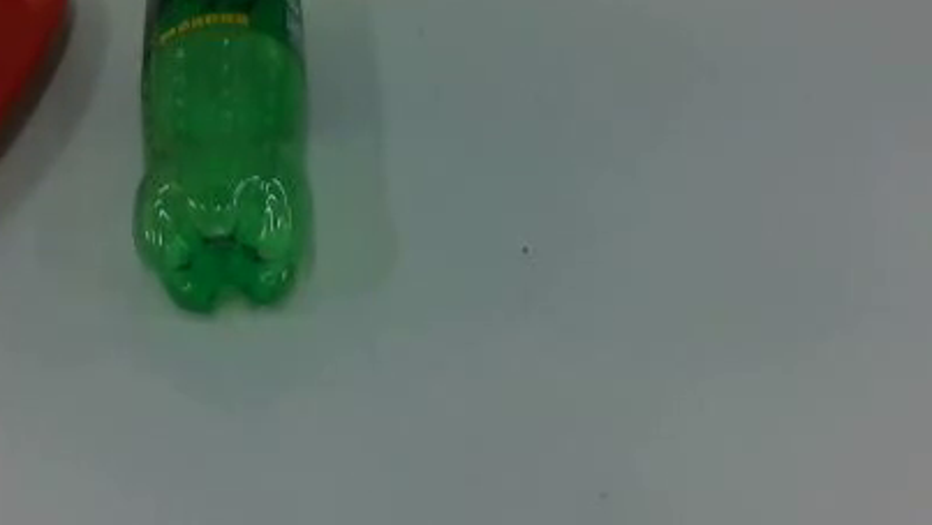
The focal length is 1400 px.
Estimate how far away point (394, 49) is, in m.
0.612
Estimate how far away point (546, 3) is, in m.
0.632
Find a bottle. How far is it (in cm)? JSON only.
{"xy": [223, 190], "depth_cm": 47.8}
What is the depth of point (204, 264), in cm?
49.0
